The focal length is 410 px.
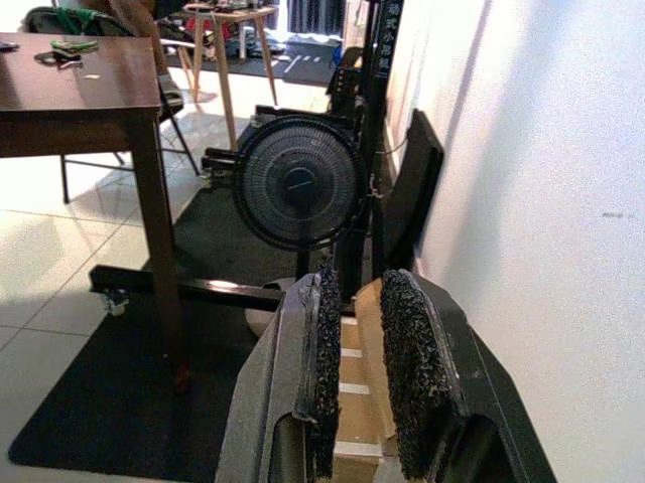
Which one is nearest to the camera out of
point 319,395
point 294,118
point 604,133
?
point 319,395

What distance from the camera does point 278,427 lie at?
6.3 cm

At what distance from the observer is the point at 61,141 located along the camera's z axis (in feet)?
2.028

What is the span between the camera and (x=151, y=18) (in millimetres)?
1443

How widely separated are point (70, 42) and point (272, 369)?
1201 millimetres

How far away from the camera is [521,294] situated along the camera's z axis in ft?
2.282

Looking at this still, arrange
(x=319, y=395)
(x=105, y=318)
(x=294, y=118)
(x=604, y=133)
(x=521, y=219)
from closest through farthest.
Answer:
1. (x=319, y=395)
2. (x=604, y=133)
3. (x=521, y=219)
4. (x=294, y=118)
5. (x=105, y=318)

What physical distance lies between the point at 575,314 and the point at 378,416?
421mm

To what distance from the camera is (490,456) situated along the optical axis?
65 millimetres

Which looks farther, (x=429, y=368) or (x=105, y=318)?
(x=105, y=318)

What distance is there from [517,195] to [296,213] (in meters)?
0.500

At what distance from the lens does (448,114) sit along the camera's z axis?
4.128 ft

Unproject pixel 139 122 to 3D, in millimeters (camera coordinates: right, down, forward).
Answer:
(-289, -181, 643)

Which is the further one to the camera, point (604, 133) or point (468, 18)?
point (468, 18)

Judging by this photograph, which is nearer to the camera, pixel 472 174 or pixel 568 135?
pixel 568 135

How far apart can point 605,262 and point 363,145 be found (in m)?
0.871

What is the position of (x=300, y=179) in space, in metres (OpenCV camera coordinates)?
(-0.055, -0.140, 1.000)

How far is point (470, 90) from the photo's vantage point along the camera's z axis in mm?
1086

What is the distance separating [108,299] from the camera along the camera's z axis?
44.50 inches

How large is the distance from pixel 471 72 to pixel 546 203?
59.4 centimetres

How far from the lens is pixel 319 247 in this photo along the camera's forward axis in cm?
103.0

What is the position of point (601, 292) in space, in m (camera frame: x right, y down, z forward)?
(0.346, 0.069, 0.509)

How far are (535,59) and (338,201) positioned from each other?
19.82 inches
